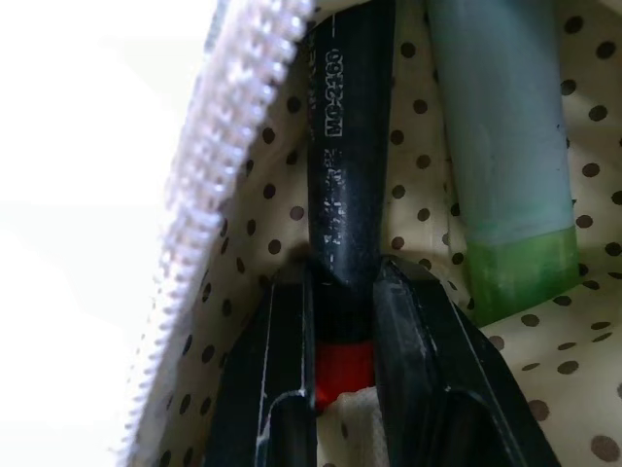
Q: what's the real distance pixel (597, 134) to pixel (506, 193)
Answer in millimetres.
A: The distance is about 27 mm.
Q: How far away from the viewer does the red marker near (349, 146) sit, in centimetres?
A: 8.1 cm.
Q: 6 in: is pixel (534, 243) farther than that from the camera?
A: No
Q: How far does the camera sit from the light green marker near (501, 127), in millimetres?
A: I'd estimate 88 mm.
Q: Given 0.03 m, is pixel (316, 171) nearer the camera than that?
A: No
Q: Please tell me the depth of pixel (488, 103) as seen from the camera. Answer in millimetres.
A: I'd estimate 87 mm.
